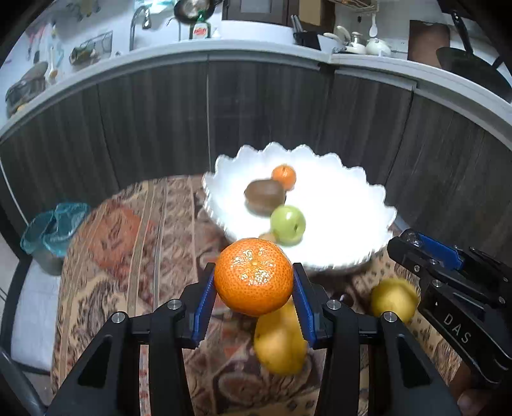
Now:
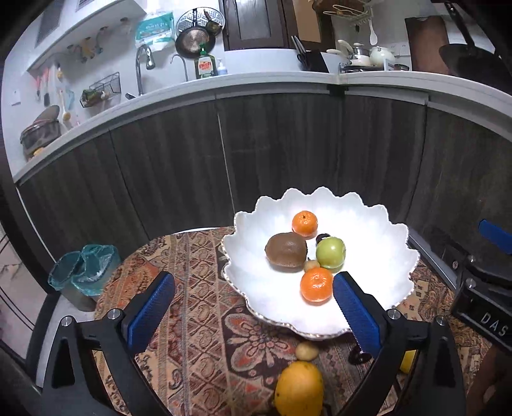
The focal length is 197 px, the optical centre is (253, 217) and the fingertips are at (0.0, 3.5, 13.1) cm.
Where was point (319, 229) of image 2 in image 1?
[297, 184]
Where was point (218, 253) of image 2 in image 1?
[195, 198]
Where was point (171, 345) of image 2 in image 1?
[141, 286]
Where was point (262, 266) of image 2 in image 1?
[240, 208]
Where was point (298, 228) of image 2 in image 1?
[277, 179]
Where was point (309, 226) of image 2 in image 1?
[288, 179]
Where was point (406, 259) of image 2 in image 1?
[382, 213]
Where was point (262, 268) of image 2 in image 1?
[240, 210]
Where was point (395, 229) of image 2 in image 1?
[372, 189]
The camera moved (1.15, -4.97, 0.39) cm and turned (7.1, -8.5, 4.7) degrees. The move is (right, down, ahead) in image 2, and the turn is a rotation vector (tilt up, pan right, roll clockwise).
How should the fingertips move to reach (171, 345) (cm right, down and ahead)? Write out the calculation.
Same point in image 1: (141, 286)
Lens distortion: too large to triangulate
Depth by eye ≈ 20.0 cm
Right of the camera ≈ -10.8 cm
Down from the camera ≈ 16.7 cm
Offset = (right, down, depth) - fingertips = (-10.8, 16.7, 20.0) - (0.0, 3.5, 13.1) = (-10.8, 13.2, 6.9) cm
Between the fingers? no
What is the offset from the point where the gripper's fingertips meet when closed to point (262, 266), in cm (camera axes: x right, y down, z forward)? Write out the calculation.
Same point in image 1: (240, 208)
Lens distortion: small
Corrected for the turn = (240, 208) rotated by (-7.1, 8.5, -4.7) degrees = (270, 232)
Parallax in y = 232 - 266 = -34 px
Pixels from centre = 232 - 217 = 15 px
Depth = (focal length · move down - pixels from centre · move ahead) / parallax = (197 · (-4.97) - 15 · 0.39) / (-34) = (-979.09 - 5.85) / (-34) = -984.94 / (-34) = 29.0 cm
Right of the camera ≈ 1.3 cm
Down from the camera ≈ 7.4 cm
Offset = (right, down, depth) - fingertips = (1.3, 7.4, 29.0) - (0.0, 3.5, 13.1) = (1.3, 3.9, 15.9) cm
Between the fingers? no
